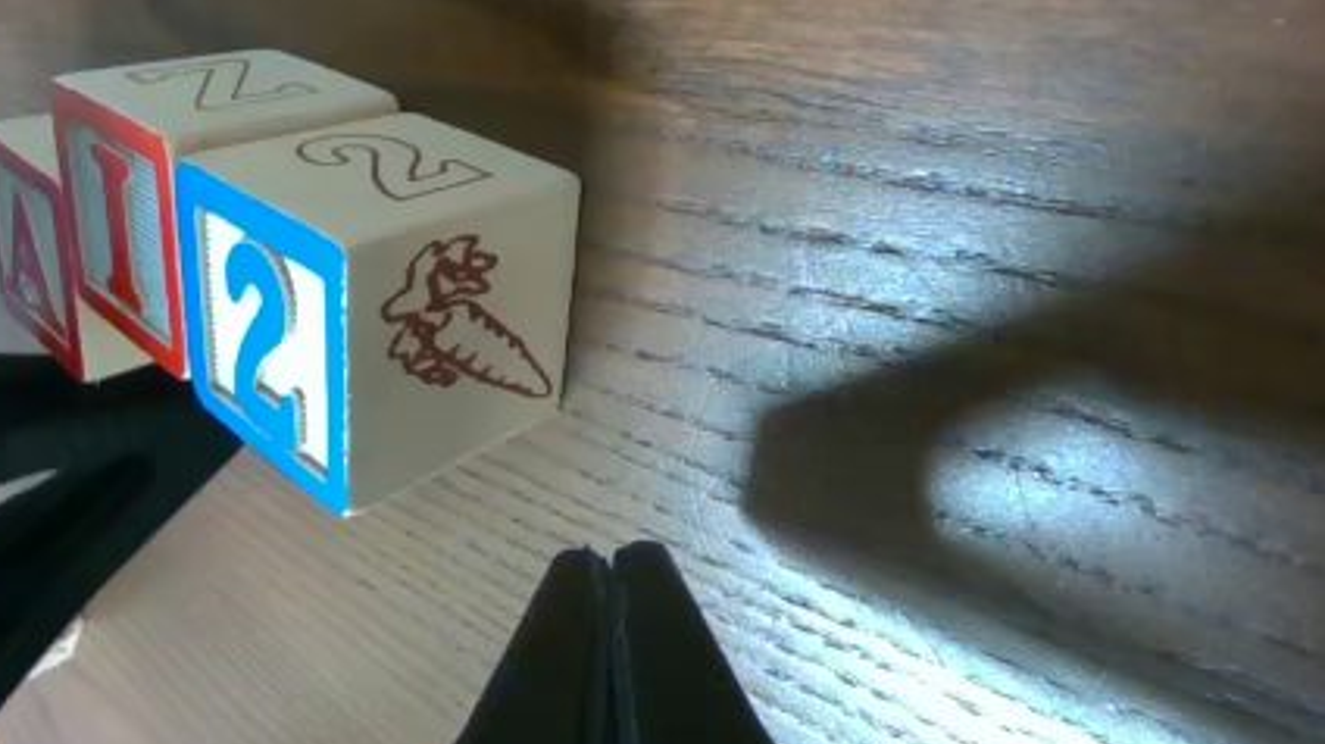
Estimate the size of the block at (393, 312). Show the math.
True size ≈ 4.1 cm
Opposite edges: (188, 332), (570, 296)
Size in the image = √((570 - 188)² + (332 - 296)²) = 384 px
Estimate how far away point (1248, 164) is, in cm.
6.6
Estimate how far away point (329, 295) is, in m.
0.09
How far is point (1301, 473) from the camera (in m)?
0.07
